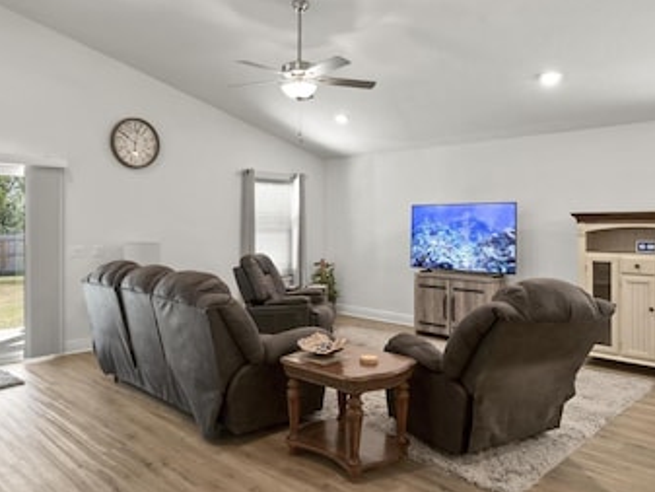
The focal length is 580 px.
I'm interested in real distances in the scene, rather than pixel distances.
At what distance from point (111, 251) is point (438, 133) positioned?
402 centimetres

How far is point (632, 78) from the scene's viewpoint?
4.87 m

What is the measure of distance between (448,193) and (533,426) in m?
4.05

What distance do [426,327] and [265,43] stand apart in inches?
152

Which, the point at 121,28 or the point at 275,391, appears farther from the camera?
the point at 121,28

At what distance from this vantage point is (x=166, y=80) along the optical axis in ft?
22.2

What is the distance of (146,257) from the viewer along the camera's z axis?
6603 mm

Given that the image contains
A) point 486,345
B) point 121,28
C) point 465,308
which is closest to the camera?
point 486,345

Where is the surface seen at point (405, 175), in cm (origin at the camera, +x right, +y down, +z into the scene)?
(105, -95, 783)

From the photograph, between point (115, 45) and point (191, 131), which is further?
point (191, 131)

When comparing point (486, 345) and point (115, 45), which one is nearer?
point (486, 345)

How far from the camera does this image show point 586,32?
4.28 metres

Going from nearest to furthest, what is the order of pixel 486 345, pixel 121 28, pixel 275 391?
1. pixel 486 345
2. pixel 275 391
3. pixel 121 28

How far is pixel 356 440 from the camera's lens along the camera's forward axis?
3.26 meters

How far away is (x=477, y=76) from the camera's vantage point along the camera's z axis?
5321 mm

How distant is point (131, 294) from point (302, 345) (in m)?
1.53

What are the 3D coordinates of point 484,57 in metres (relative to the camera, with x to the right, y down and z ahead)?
(1.35, -1.63, 4.94)

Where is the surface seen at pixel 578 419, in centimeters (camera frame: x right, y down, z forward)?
(176, 120, 420)

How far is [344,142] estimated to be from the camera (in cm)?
796

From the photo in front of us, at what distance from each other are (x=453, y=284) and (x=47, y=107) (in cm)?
485

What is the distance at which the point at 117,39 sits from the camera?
19.3ft

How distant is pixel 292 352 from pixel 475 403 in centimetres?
120

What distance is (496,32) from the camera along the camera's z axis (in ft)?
14.7
